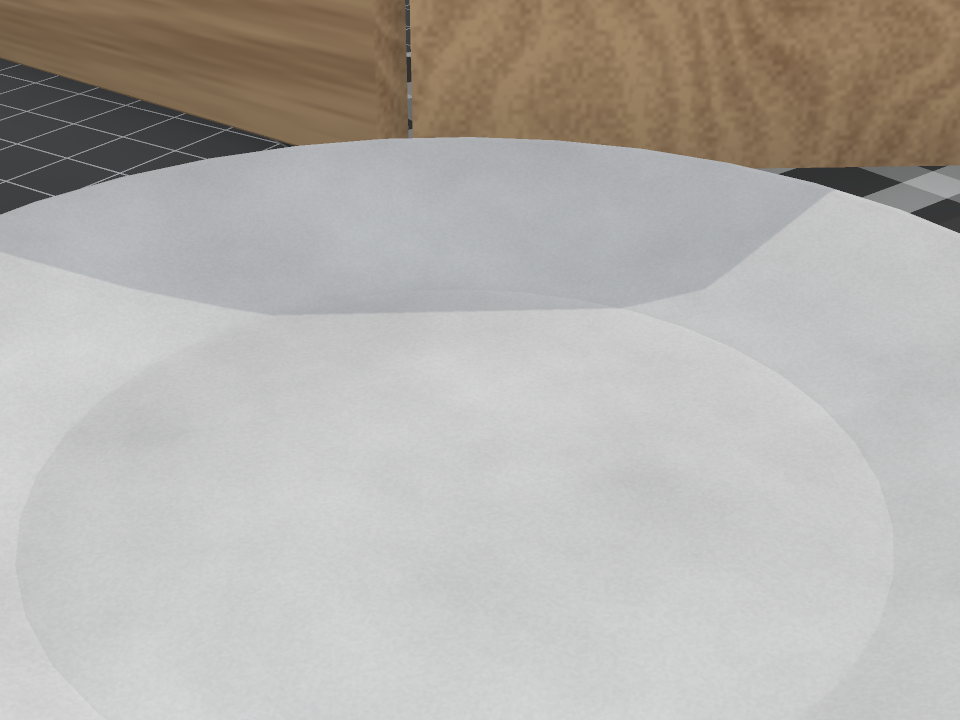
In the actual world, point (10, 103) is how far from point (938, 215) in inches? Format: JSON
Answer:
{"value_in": 11.8}
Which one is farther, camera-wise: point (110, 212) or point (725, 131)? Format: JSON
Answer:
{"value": "point (725, 131)"}
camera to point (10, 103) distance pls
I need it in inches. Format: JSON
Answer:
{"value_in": 16.6}
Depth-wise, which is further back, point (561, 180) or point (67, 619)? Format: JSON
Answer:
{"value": "point (561, 180)"}
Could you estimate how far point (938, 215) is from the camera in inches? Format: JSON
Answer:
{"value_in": 13.4}
